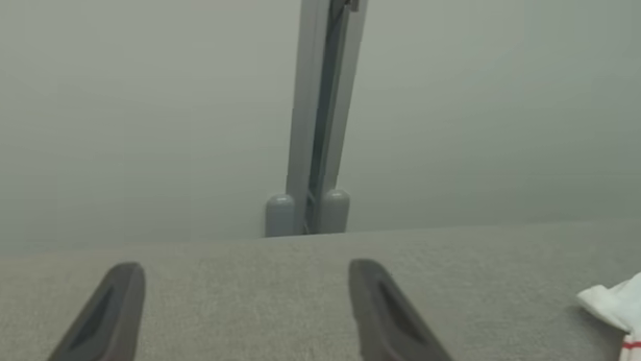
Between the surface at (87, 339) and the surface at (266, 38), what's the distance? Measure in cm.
About 52.8 centimetres, straight-line.
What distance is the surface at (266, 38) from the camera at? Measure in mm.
575 millimetres.
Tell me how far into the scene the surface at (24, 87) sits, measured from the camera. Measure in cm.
Roughly 53.7 centimetres from the viewpoint.
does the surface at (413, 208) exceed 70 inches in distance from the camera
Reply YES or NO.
NO
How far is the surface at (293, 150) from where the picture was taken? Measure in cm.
Depth: 65.7 centimetres.
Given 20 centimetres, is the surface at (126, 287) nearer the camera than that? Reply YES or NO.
YES
